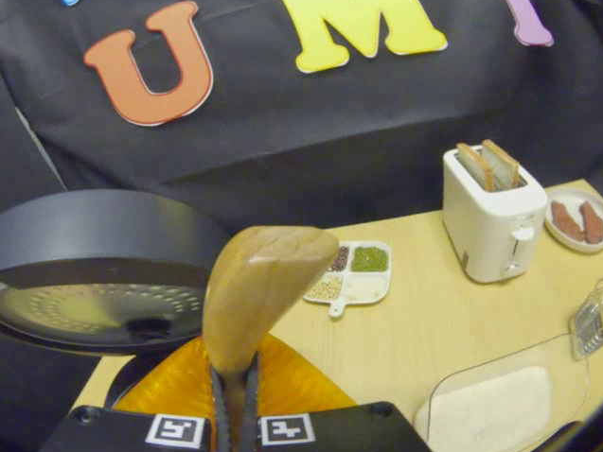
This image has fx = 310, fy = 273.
Input: Let me check the distance from the raised lid near (85, 269) to the spoon near (257, 292).
Output: 6.3 cm
Input: Let me check the distance from the toaster near (492, 217) to the divided dish near (352, 273).
Output: 28.0 cm
Input: Let me check the distance from pixel (374, 258) to pixel (222, 368).
Output: 50.8 cm
